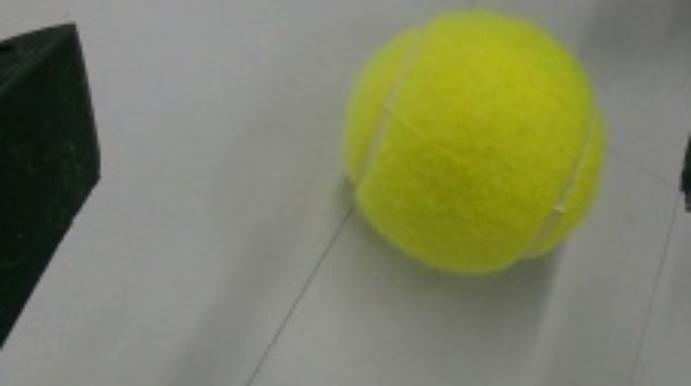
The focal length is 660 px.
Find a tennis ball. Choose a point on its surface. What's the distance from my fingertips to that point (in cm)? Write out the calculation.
Where the fingertips would meet: pixel (378, 84), depth ≈ 10.8 cm
Tennis ball: pixel (473, 144), depth ≈ 14.3 cm
Ahead = object depth - fingertip depth = 14.3 - 10.8 = 3.5 cm
Right of the fingertips ≈ 2.2 cm
Down from the fingertips ≈ 1.1 cm
Straight-line distance = √(ahead² + right² + down²) = √(3.5² + 2.2² + 1.1²) = 4.3 cm
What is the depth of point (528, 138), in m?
0.144
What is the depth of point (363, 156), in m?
0.161
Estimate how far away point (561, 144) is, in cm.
14.7
